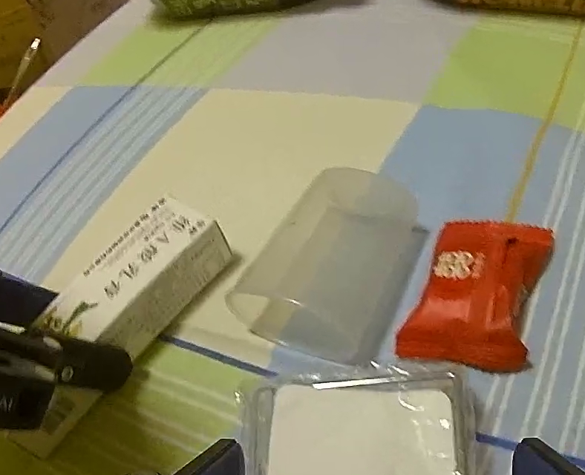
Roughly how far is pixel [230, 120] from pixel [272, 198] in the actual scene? ~3.2 inches
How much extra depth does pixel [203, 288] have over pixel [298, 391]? ~3.6 inches
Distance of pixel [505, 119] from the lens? ~10.8 inches
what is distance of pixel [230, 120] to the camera ~12.9 inches
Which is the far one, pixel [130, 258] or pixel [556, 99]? Pixel [556, 99]
